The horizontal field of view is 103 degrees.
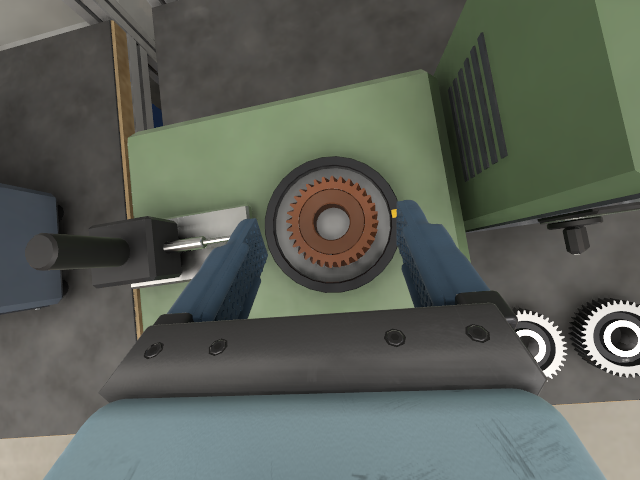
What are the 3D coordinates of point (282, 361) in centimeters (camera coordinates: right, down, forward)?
(-0.8, 2.8, 5.8)

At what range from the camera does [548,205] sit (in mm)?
142

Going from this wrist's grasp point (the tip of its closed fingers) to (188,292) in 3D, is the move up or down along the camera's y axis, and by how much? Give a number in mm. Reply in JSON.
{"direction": "down", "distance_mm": 26}

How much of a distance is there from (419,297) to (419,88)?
0.630 feet

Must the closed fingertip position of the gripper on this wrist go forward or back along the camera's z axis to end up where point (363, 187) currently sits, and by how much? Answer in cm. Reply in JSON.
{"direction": "forward", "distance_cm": 5.0}

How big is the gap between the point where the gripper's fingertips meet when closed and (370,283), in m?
0.082

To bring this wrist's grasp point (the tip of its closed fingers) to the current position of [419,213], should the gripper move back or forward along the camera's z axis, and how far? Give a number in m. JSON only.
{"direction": "back", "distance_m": 0.029}

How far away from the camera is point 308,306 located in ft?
0.717

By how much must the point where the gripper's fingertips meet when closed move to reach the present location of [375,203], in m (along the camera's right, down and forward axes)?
(0.039, -0.023, 0.048)

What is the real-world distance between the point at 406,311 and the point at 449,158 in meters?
0.199

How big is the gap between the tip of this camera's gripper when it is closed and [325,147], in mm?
104

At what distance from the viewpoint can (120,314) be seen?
1.265 feet

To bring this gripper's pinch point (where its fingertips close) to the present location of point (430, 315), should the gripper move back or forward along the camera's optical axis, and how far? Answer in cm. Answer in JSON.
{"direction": "back", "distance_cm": 9.1}

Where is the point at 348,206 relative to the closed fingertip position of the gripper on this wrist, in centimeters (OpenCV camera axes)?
(1.6, -1.9, 3.2)

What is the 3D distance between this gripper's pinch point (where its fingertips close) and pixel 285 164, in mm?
103

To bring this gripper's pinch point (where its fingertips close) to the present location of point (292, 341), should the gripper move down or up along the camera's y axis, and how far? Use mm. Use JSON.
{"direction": "down", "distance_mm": 30}

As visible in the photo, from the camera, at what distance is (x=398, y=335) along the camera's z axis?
58 millimetres

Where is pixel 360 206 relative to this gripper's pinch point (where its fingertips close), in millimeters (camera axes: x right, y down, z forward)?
(25, -18, 31)

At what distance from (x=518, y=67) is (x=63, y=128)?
60.5 cm

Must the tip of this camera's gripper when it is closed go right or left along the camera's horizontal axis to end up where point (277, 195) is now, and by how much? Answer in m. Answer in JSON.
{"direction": "left", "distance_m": 0.039}
